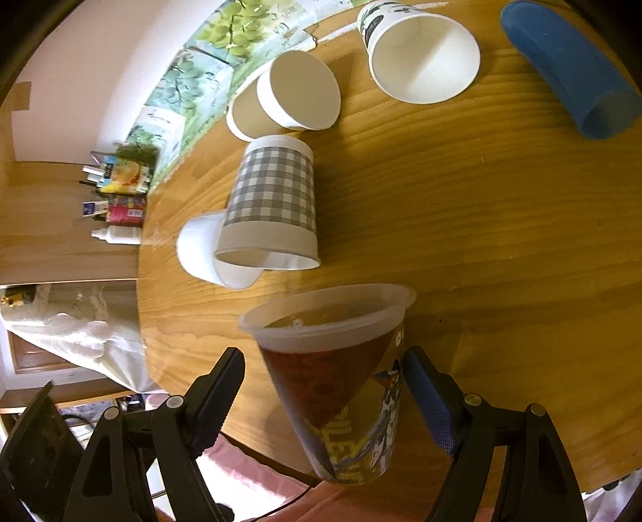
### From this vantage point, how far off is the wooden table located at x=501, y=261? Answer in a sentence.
It's roughly 113 mm from the lens.

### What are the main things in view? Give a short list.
Paper cups, printed plastic cup, blue cup, wooden table, black gripper

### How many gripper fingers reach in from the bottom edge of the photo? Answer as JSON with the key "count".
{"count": 2}

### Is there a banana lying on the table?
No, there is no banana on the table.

